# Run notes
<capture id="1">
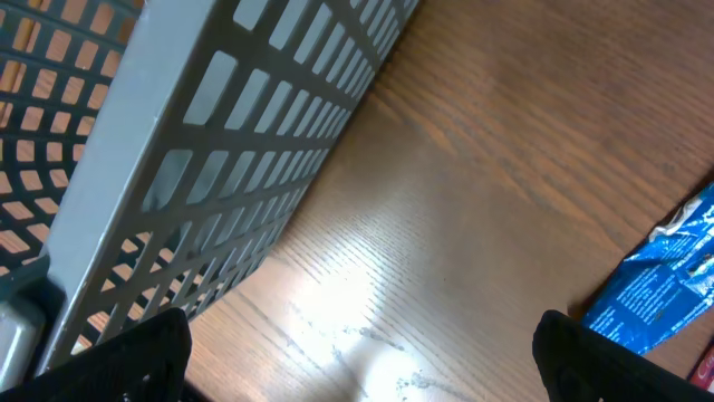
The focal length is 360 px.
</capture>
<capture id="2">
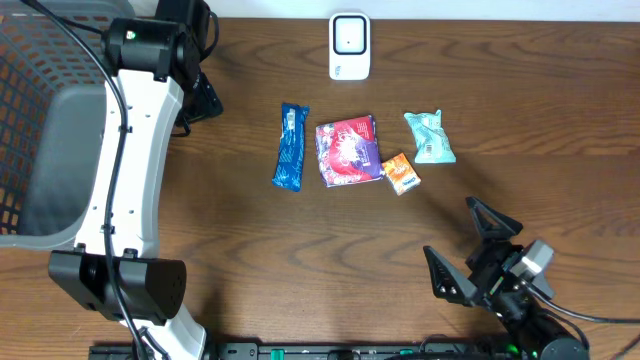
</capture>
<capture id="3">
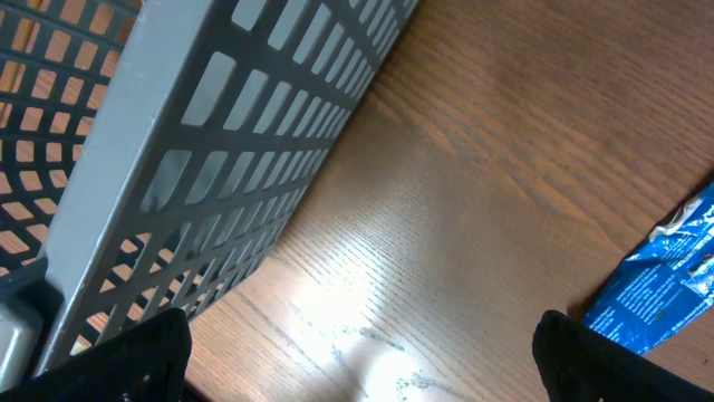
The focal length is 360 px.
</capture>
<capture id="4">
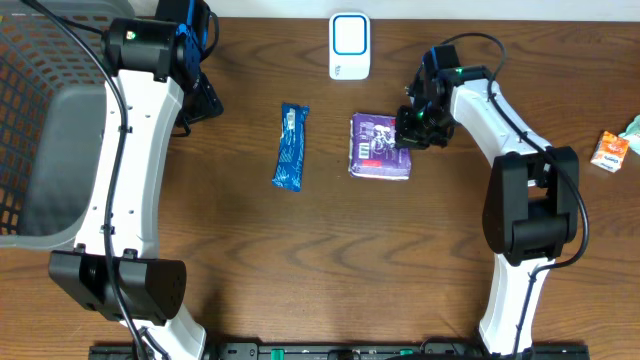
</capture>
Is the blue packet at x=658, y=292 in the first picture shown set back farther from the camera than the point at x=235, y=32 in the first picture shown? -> Yes
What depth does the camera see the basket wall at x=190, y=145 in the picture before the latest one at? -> 119 millimetres
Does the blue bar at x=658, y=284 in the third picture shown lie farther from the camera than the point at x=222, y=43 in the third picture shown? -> Yes
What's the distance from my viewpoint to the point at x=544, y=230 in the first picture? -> 313 millimetres
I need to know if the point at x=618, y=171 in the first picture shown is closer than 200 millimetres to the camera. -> No
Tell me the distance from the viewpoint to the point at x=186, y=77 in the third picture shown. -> 95 millimetres
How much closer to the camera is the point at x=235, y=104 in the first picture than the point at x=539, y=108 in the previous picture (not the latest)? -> 175 millimetres
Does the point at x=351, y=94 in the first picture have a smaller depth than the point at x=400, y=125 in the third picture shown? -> Yes
